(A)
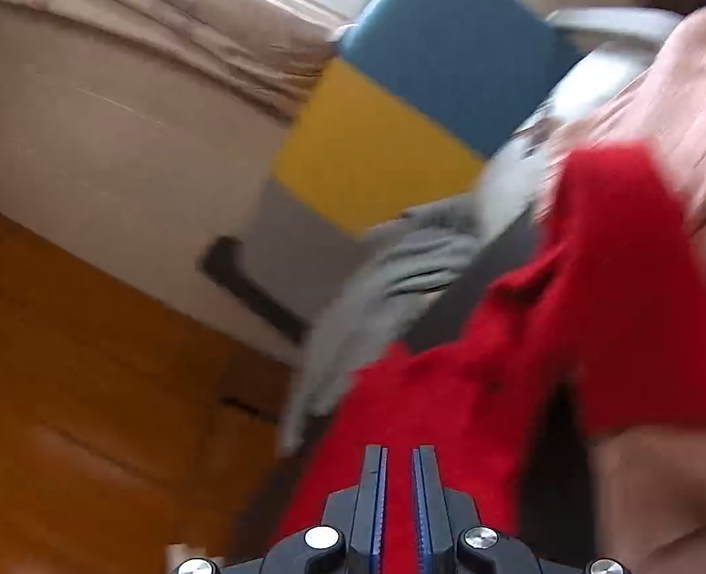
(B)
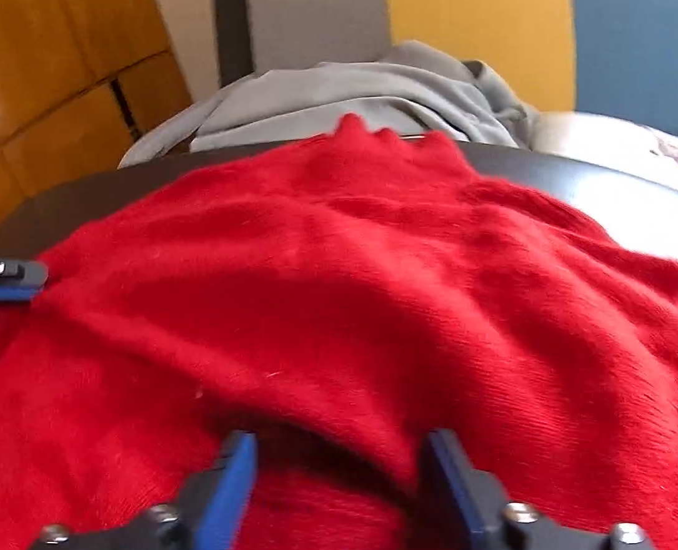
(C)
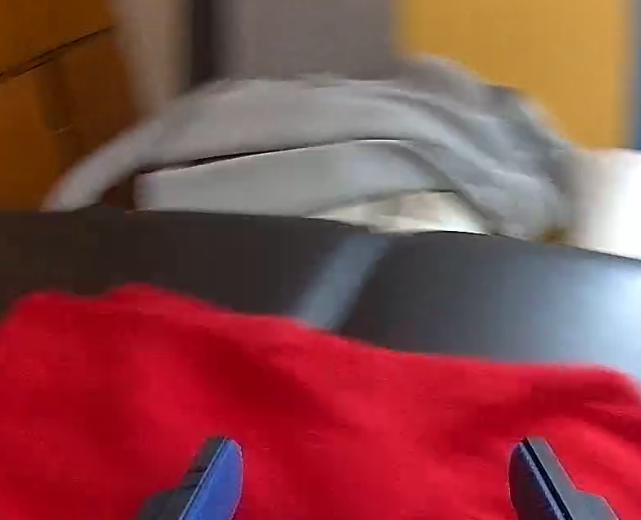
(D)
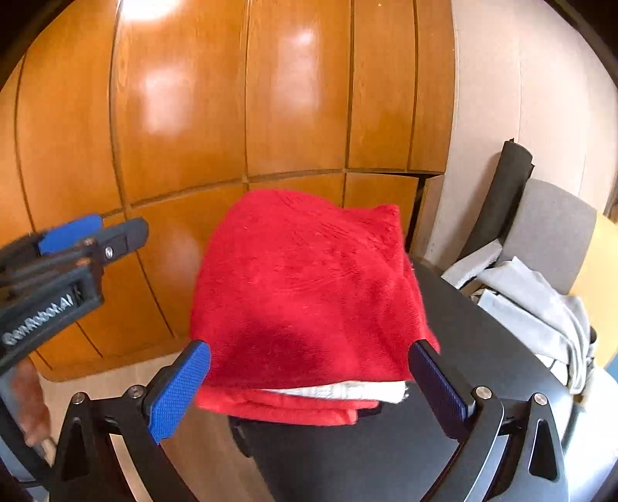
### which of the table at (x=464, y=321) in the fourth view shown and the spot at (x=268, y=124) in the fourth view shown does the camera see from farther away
spot at (x=268, y=124) in the fourth view shown

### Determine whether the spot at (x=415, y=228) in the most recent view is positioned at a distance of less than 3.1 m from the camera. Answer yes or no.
Yes.

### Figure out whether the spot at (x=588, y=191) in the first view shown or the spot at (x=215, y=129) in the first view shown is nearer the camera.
spot at (x=588, y=191) in the first view shown

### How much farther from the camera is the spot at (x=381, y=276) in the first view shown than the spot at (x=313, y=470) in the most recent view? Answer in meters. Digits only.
0.684

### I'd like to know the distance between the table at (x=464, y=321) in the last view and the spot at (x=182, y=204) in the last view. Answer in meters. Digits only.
0.844

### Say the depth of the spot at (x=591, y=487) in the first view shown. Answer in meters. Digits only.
0.190

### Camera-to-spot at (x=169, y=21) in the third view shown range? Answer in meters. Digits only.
1.214

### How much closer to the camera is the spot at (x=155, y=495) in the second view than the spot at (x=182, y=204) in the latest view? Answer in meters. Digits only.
0.530

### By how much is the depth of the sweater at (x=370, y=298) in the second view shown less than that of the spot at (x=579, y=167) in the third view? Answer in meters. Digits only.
0.516

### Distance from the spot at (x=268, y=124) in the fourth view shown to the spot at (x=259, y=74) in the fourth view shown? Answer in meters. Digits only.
0.179

